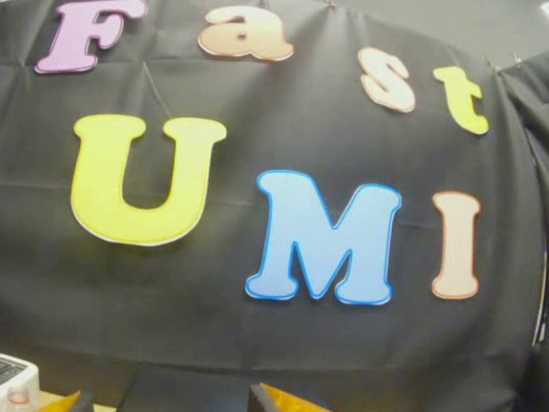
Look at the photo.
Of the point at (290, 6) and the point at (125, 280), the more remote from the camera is the point at (290, 6).
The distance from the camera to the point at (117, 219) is 26.0 inches.
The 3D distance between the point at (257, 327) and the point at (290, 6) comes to 39.9 inches.
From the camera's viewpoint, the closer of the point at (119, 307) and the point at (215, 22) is the point at (119, 307).
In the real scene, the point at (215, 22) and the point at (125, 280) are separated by 32.3 inches, point to point.
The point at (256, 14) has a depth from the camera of 33.8 inches.
